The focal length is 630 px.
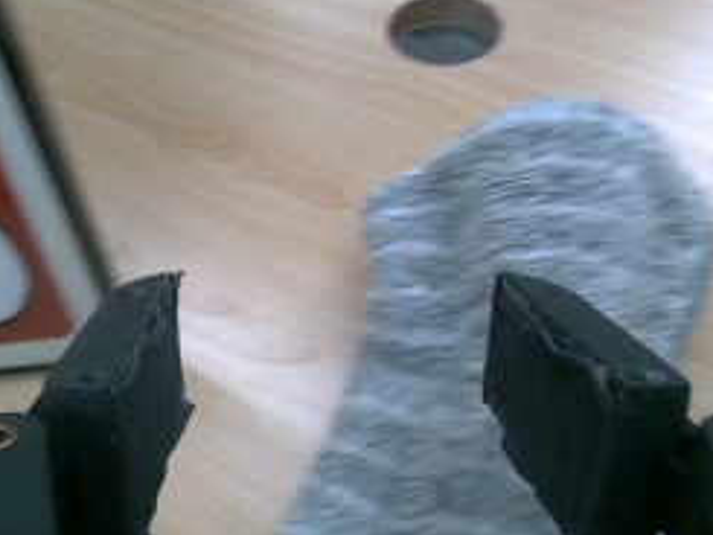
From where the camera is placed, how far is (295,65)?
0.915ft

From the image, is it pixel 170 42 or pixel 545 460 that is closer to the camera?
pixel 545 460

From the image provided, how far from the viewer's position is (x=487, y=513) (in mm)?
126

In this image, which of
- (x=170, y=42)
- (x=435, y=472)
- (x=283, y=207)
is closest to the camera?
(x=435, y=472)

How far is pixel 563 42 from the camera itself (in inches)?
11.00

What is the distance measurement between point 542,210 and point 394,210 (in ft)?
0.167

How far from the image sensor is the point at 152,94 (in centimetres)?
27.3

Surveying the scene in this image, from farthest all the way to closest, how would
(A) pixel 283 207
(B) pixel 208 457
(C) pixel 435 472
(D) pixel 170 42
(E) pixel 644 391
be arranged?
(D) pixel 170 42, (A) pixel 283 207, (B) pixel 208 457, (C) pixel 435 472, (E) pixel 644 391

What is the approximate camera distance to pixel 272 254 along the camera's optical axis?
22.4cm

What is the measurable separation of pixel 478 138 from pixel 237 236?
98mm

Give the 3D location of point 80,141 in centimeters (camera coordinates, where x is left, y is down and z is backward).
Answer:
(11.8, -5.4, -25.9)

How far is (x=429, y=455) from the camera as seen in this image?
5.73 inches

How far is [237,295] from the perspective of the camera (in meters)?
0.216

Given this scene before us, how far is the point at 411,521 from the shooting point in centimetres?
13.7

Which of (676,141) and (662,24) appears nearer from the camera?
(676,141)

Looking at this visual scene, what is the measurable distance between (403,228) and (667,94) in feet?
0.454

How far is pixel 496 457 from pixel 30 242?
0.439ft

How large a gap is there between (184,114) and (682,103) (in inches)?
7.73

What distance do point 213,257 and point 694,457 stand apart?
178 mm

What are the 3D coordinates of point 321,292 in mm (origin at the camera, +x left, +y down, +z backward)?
(12, 9, -216)

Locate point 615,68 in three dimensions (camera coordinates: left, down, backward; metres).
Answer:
(-0.103, -0.080, -0.269)

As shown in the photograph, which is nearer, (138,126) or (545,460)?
(545,460)

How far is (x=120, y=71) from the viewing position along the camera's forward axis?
0.282 m
